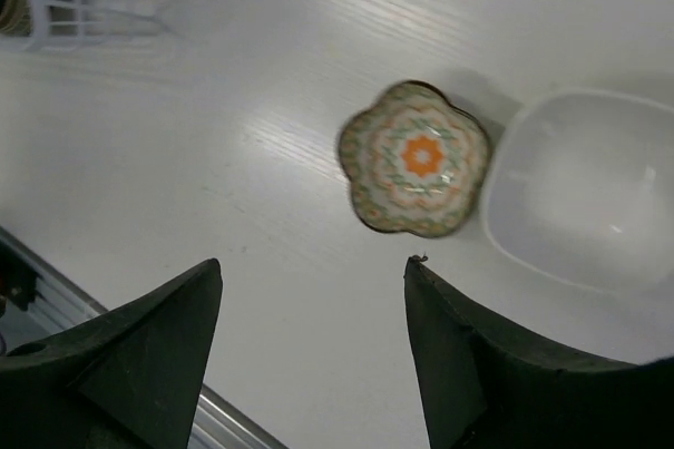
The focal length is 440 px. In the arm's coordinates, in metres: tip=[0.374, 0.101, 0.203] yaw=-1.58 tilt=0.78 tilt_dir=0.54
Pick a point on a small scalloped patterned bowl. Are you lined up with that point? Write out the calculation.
Small scalloped patterned bowl: at (414, 154)
Spot straight below the gripper: (440, 189)
Gap right in the picture: about -0.019 m
Gap up in the picture: about 0.024 m
Picture right, in the arm's axes = (cos(yaw), sin(yaw)) = (cos(-1.58), sin(-1.58)) = (-0.009, -1.000)
Picture up, in the arm's axes = (-sin(yaw), cos(yaw)) = (1.000, -0.009)
Move = gap right * picture right + gap up * picture up = -0.019 * (-0.009, -1.000) + 0.024 * (1.000, -0.009) = (0.024, 0.019) m
Target = tip + move = (0.374, 0.101) + (0.024, 0.019) = (0.398, 0.120) m
Length of the move = sqrt(0.024^2 + 0.019^2) = 0.031 m
Lined up (within 0.02 m)? 0.031 >= 0.02, so no
